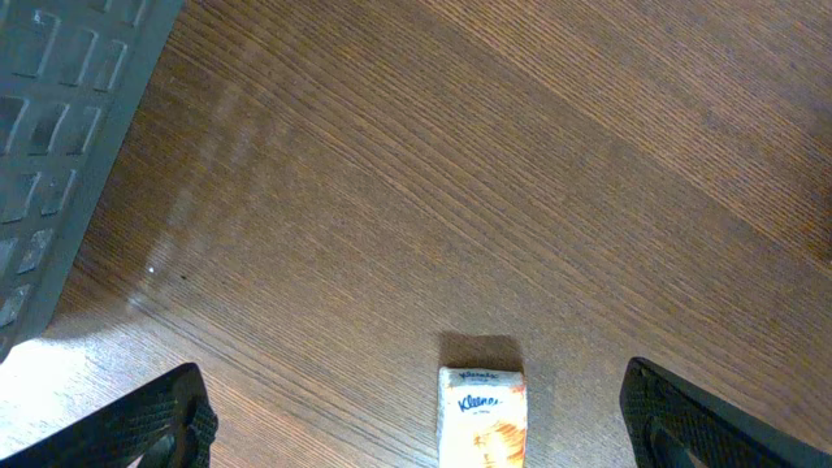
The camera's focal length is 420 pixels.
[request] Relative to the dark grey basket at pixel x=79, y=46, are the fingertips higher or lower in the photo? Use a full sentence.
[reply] In the photo, the fingertips appear lower than the dark grey basket at pixel x=79, y=46.
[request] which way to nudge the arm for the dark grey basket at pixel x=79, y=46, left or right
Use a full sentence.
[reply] To center on the dark grey basket, the arm must translate left.
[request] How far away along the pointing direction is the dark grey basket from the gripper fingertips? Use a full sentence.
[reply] The fingertips would draw even with the dark grey basket after a forward move of 0.141 m.
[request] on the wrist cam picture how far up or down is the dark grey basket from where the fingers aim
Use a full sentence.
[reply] In the tool frame, the up-or-down offset from the tool line to the dark grey basket is 0.065 m up.
